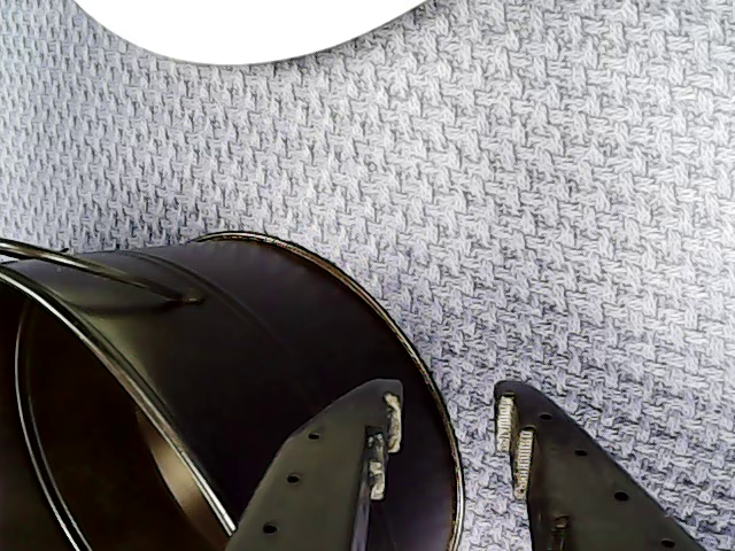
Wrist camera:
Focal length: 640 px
Of pixel x=690, y=333 and pixel x=156, y=412, nearest the camera position is pixel x=156, y=412.
From the lens, pixel x=677, y=382 is about 0.16 m away.
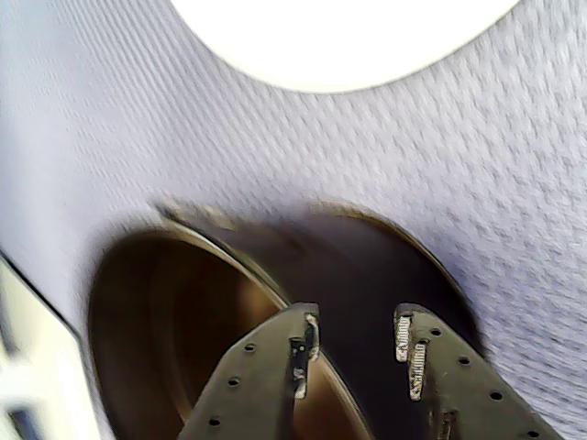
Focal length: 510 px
Of pixel x=374, y=220 and pixel x=70, y=343, nearest the camera position is pixel x=374, y=220.
From the lens, pixel x=289, y=103 is about 0.20 m away.
